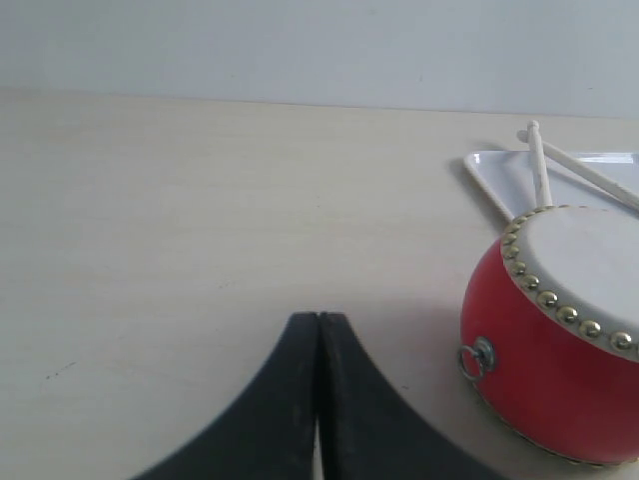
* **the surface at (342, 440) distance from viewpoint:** 6.8 centimetres
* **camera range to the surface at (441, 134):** 63.5 centimetres
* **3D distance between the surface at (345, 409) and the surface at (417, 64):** 63.7 centimetres
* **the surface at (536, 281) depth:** 25.4 centimetres
